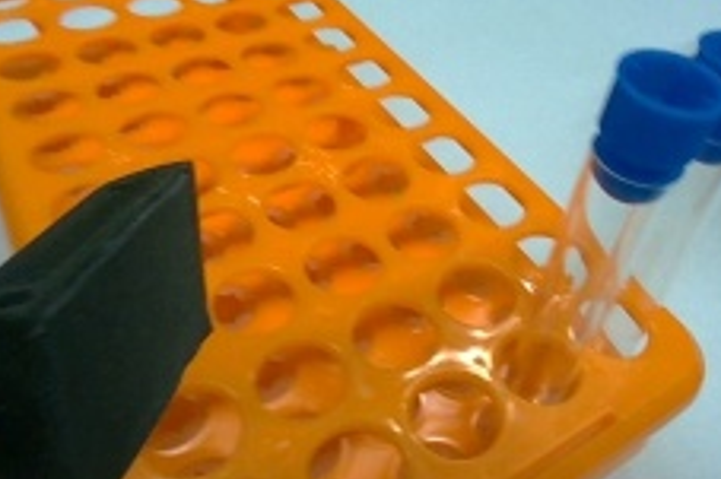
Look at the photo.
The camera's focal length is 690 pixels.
Can you estimate how wide the blue cap at pixel <665, 103> actually is? Answer in centimeters. Number only.
Answer:
1.4
Tell me the distance from the camera to the orange rack. Answer in centimeters. Number only.
Answer:
13.4
Check the length of the blue cap at pixel <665, 103>. Answer in centimeters. Number only.
Answer:
2.3
Estimate the distance from the camera to the blue cap at pixel <665, 103>. Answer in centimeters. Number only.
Answer:
10.0
